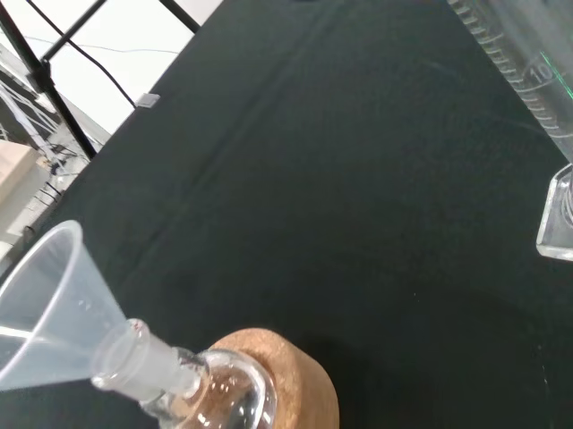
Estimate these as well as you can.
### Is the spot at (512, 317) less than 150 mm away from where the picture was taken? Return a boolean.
False

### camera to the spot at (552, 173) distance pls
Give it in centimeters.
Estimated at 24.8 cm.

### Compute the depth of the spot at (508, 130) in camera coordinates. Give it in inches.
Approximately 11.0 in.

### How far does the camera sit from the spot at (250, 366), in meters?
It's roughly 0.233 m from the lens.

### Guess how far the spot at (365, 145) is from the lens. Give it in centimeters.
Close to 34.2 cm.

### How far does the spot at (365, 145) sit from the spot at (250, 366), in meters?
roughly 0.167 m

